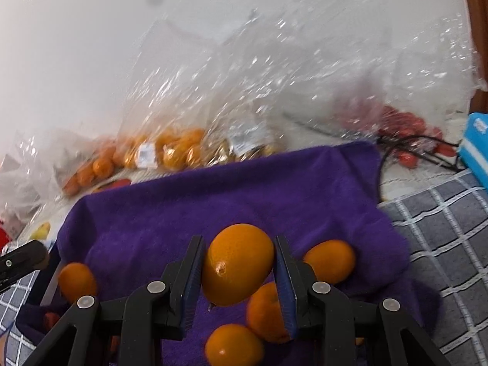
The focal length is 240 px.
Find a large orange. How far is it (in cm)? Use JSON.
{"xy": [237, 269], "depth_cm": 9.8}
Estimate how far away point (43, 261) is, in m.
0.14
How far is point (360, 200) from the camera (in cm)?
16.3
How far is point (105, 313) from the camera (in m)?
0.06
